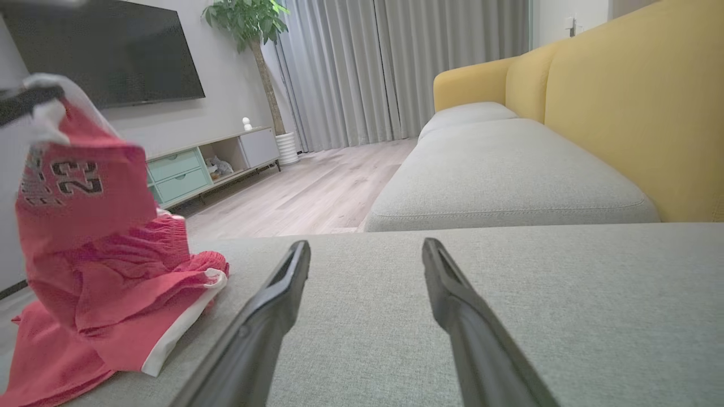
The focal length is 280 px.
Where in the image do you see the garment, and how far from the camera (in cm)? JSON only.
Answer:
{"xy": [102, 255], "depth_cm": 29.4}

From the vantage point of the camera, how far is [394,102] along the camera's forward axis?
3.369 meters

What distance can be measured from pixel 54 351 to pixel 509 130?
1.273 m

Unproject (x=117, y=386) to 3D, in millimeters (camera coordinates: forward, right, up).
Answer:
(250, -230, -151)

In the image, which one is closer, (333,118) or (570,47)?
(570,47)

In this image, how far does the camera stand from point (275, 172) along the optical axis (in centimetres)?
306.2

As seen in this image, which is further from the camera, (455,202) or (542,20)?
(542,20)

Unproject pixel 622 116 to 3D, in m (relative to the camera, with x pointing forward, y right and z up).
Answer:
(0.619, 0.599, 0.255)

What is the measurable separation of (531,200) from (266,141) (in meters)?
2.763

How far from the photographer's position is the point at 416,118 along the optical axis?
11.042 ft

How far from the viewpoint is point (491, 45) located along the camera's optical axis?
2.836m

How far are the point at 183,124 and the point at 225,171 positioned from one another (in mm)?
503

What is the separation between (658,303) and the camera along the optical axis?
0.218 meters

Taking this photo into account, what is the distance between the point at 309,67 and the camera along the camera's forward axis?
3.483 metres

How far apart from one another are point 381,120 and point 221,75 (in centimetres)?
182.0

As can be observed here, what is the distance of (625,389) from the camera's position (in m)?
0.166

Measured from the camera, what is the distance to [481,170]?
65.7cm

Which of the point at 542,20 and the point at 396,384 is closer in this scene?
the point at 396,384
